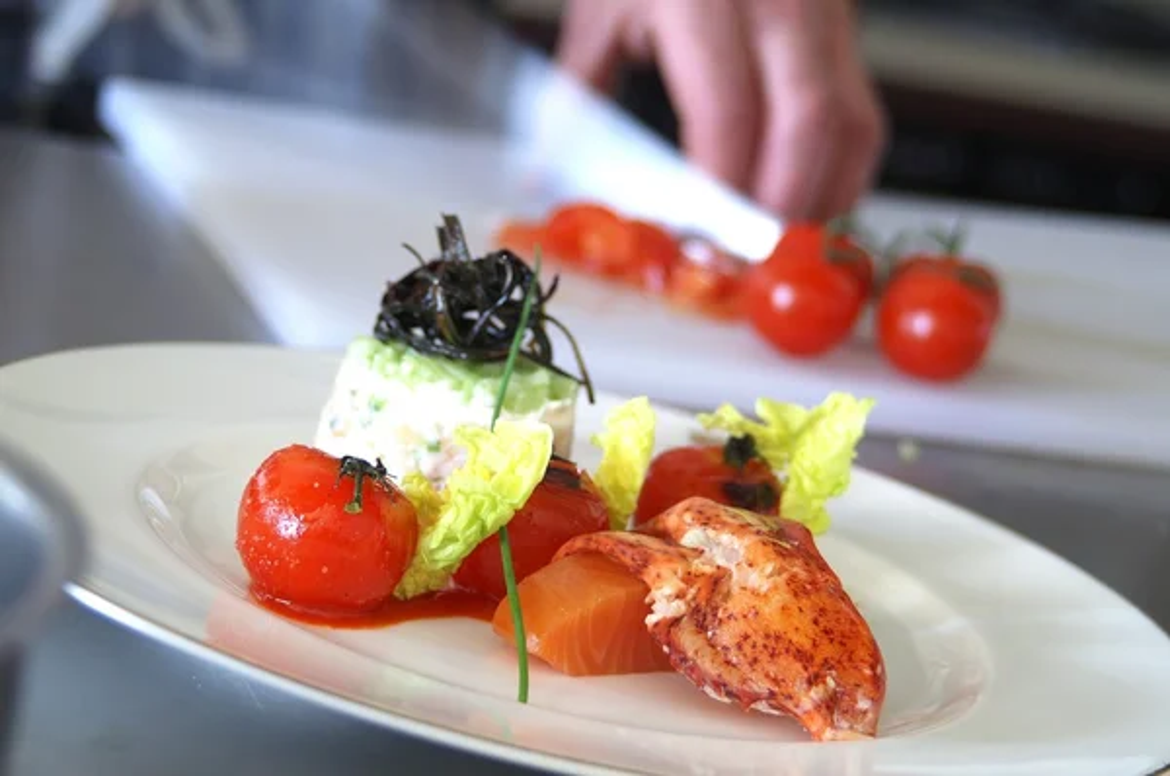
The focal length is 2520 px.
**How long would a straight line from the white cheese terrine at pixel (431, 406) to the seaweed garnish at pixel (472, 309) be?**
Around 2.5 cm

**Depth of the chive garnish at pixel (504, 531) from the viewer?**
Around 48.6 cm

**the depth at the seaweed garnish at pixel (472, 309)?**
Around 54.6 cm

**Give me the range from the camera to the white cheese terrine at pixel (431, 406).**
Around 55.6 cm

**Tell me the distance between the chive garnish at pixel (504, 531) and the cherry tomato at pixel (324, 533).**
Around 3.5 cm

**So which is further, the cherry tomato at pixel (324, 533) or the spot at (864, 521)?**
The spot at (864, 521)

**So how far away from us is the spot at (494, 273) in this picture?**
Around 54.4 cm

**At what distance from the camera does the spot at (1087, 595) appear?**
Around 55.8 cm

